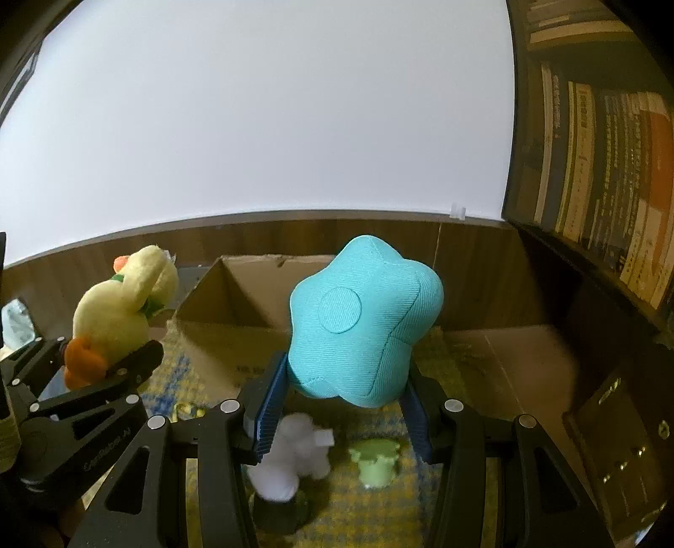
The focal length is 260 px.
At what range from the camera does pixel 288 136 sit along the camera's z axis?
31.6cm

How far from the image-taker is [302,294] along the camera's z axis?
12.3 centimetres

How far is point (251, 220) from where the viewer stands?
34.6cm

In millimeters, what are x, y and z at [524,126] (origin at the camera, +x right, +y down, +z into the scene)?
(296, -262, 276)

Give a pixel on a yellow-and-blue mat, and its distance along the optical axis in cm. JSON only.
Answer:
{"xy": [362, 510], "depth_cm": 19.9}

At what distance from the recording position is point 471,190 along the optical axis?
1.182ft

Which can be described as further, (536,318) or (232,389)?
(536,318)

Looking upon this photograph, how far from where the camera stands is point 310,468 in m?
0.213

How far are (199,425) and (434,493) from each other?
275mm

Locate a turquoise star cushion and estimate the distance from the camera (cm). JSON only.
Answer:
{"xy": [362, 321], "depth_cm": 9.6}

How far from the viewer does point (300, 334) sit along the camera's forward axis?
0.113m

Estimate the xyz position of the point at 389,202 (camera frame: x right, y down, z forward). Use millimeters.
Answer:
(75, -131, 374)

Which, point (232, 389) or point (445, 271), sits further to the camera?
point (445, 271)

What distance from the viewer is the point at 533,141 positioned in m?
0.279

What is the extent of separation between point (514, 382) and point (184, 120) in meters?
0.678

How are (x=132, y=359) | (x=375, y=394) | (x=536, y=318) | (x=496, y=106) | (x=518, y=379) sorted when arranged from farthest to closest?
(x=536, y=318) → (x=518, y=379) → (x=496, y=106) → (x=132, y=359) → (x=375, y=394)

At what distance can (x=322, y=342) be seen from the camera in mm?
103

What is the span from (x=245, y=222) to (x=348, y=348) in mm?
304

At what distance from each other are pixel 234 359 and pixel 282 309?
147mm
